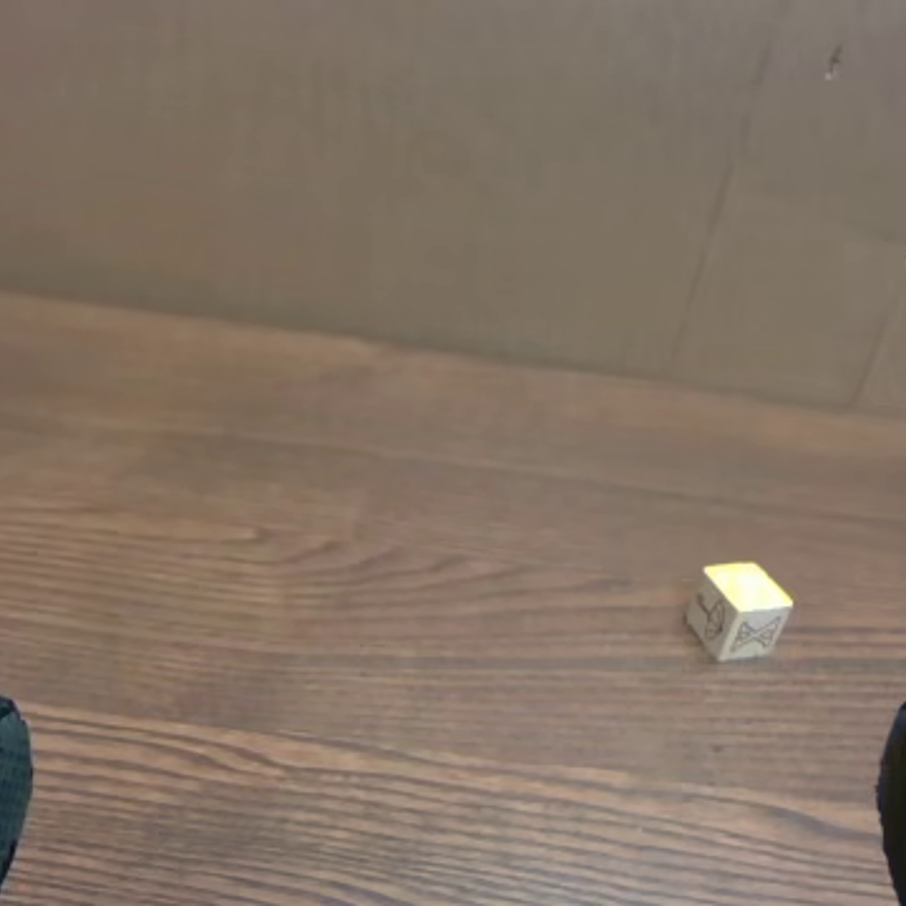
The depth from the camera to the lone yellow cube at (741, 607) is 13.7 in.
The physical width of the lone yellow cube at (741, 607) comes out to 1.5 in.
